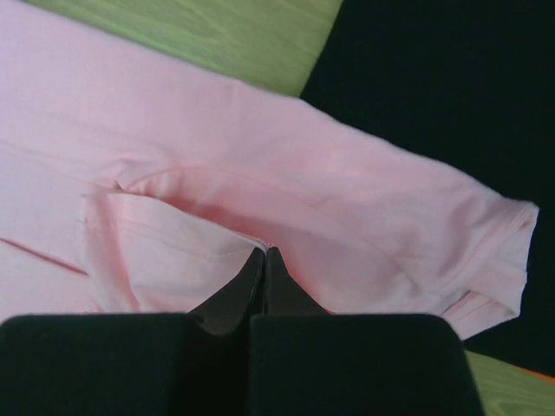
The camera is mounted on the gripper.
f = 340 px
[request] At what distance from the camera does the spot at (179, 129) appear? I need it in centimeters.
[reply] ~21.6 centimeters
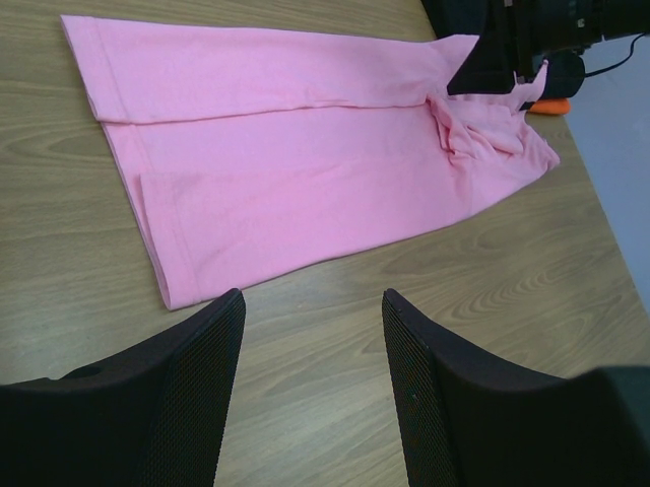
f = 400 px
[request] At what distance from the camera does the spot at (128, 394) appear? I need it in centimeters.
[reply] ~6.4 centimeters
